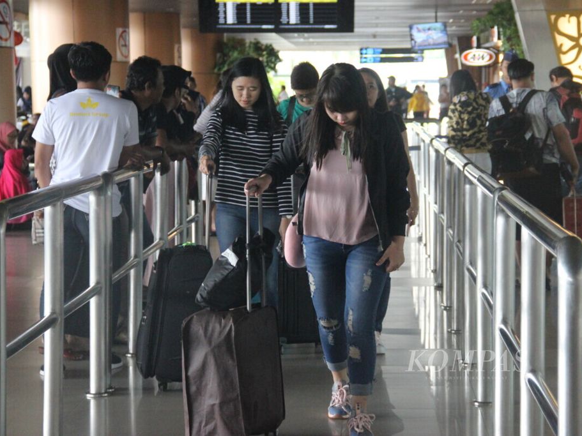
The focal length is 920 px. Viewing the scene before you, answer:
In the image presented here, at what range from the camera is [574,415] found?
1.75 metres

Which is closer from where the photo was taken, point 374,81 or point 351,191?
point 351,191

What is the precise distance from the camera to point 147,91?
540cm

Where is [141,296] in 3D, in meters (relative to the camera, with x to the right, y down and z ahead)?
(-0.78, 0.41, 4.84)

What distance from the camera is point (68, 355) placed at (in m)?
4.72

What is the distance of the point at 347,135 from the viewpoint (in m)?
3.32

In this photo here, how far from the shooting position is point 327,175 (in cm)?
335

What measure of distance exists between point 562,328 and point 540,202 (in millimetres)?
4591

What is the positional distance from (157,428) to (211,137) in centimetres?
137

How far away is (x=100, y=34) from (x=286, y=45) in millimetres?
21563

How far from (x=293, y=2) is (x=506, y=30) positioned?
9.30 meters

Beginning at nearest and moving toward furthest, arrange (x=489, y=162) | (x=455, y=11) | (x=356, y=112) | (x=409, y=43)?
(x=356, y=112) → (x=489, y=162) → (x=455, y=11) → (x=409, y=43)

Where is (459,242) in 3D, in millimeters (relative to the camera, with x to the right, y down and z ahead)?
(949, 140, 5181)

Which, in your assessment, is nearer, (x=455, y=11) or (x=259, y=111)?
(x=259, y=111)

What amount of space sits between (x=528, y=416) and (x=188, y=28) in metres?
22.5

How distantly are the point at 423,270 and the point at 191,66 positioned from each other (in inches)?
682

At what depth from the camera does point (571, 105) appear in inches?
305

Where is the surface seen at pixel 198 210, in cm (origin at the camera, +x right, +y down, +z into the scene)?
(-69, -5, 689)

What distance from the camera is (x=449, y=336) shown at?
5233mm

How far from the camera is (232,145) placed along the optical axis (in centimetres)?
441

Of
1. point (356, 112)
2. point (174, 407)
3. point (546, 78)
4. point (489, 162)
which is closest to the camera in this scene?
point (356, 112)

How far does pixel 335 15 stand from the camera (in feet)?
30.5

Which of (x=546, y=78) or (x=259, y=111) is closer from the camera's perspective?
(x=259, y=111)
